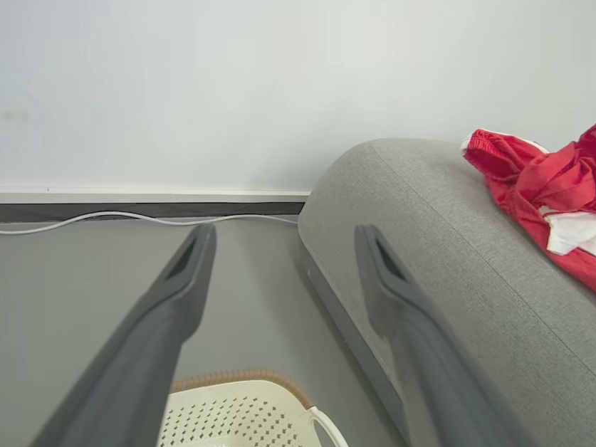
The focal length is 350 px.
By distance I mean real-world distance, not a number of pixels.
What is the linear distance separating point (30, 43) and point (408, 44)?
1.877 ft

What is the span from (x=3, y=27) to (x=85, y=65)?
9.5 cm

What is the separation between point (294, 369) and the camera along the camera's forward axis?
0.566 m

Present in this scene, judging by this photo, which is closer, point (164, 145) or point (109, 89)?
point (109, 89)

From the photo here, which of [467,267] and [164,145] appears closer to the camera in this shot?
[467,267]

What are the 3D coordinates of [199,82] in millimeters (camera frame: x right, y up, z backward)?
(-151, 218, -525)

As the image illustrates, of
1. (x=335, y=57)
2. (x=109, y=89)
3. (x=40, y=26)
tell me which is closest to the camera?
(x=40, y=26)

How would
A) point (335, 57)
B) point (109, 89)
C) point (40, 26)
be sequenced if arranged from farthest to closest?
point (335, 57)
point (109, 89)
point (40, 26)

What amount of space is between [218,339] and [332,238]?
0.807 feet

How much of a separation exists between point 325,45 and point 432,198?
0.296 metres

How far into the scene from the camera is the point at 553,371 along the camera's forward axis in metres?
0.359

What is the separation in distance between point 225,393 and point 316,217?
329 mm

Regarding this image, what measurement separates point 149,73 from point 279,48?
20.0 cm

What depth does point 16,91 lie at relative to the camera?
1.387 feet

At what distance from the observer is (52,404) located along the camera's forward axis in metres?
0.395

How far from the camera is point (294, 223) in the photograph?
839 mm

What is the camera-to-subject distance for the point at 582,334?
1.211ft

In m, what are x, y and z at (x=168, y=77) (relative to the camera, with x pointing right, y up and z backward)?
(-0.191, 0.216, -0.499)

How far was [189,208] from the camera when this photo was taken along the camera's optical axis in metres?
0.701

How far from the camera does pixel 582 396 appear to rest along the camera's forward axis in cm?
34.5

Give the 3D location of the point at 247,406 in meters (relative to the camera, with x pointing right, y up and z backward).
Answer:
(-0.060, -0.219, -0.415)

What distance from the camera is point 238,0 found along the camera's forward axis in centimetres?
45.8

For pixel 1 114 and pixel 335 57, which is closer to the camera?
pixel 1 114
